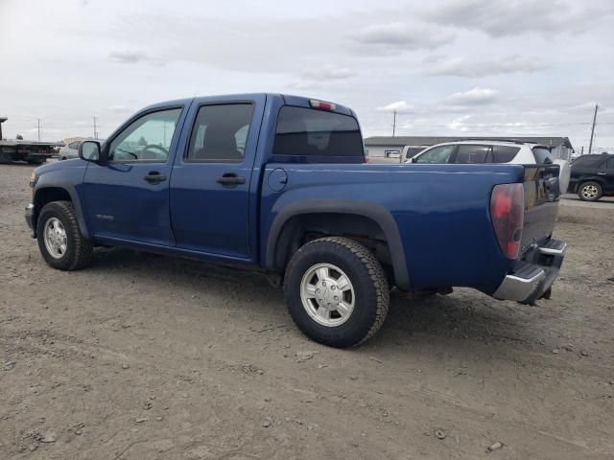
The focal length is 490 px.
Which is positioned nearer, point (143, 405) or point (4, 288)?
point (143, 405)

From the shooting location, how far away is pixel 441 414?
2.80 meters

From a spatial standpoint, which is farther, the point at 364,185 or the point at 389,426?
the point at 364,185

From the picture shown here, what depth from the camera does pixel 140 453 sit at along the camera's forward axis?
2357 mm

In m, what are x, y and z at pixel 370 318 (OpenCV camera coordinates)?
(0.44, 0.61, 3.38)

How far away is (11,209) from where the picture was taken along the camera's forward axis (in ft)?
33.1

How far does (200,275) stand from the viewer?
5469mm

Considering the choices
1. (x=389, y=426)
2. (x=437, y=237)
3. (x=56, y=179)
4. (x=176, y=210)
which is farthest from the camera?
(x=56, y=179)

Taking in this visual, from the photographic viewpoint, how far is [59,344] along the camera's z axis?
3.54m

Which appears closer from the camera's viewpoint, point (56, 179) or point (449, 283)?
point (449, 283)

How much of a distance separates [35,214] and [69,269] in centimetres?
87

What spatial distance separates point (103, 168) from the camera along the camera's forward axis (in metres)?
4.97

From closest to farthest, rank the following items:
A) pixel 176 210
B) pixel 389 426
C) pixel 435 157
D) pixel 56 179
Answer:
pixel 389 426 → pixel 176 210 → pixel 56 179 → pixel 435 157

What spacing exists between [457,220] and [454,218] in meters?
0.02

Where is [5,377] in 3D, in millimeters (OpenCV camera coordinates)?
(-1874, 915, 3039)

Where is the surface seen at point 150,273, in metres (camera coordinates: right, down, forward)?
(-1.77, 0.49, 5.53)

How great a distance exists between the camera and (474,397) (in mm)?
3012

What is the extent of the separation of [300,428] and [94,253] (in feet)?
15.2

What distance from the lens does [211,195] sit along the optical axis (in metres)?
4.09

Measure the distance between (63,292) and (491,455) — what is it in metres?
4.04

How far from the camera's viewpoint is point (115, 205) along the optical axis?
4.85 meters

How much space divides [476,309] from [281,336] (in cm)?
198

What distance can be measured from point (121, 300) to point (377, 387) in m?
2.67
